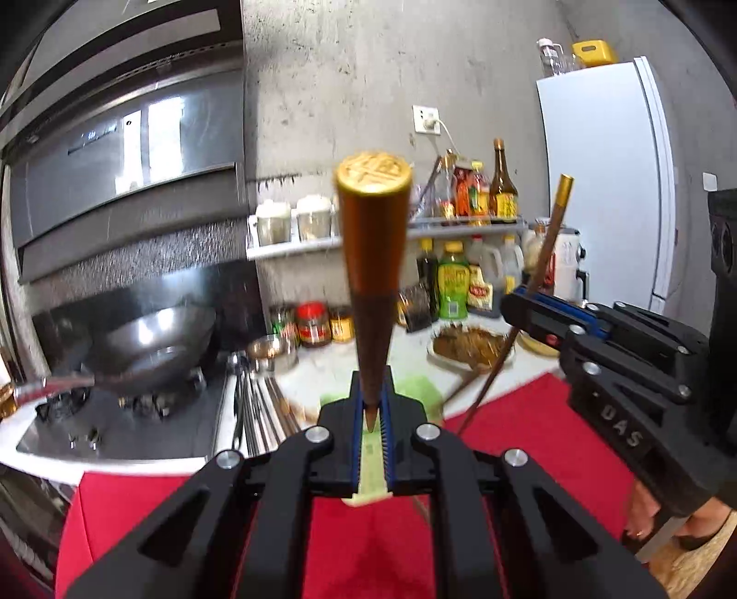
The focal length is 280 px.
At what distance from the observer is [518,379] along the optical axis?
53.7cm

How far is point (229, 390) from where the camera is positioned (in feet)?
1.88

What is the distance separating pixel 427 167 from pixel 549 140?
60.5 centimetres

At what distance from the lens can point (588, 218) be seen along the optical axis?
0.76 meters

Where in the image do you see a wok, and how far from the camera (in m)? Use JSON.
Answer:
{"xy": [152, 341], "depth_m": 0.572}

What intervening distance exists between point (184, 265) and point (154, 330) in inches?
7.45

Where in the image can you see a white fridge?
[599, 184]

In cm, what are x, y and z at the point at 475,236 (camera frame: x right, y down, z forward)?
(34.1, -23.5, 83.1)

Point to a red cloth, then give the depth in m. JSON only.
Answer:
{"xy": [529, 437], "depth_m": 0.381}

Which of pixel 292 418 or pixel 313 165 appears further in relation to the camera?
pixel 313 165

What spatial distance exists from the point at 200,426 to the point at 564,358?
571 mm

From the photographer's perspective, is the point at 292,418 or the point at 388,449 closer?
the point at 388,449

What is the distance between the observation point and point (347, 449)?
0.08 meters

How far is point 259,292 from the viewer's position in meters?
0.72

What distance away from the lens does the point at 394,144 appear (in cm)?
70.7

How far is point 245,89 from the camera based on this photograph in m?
0.49

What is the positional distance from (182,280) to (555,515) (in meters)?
0.82

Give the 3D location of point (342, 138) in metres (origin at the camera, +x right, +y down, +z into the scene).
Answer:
(-0.067, -0.464, 0.662)

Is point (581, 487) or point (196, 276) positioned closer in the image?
point (581, 487)

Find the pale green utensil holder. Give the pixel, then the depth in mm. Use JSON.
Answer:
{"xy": [417, 390], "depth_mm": 355}

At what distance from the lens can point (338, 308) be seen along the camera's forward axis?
31.34 inches

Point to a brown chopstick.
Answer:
(373,257)
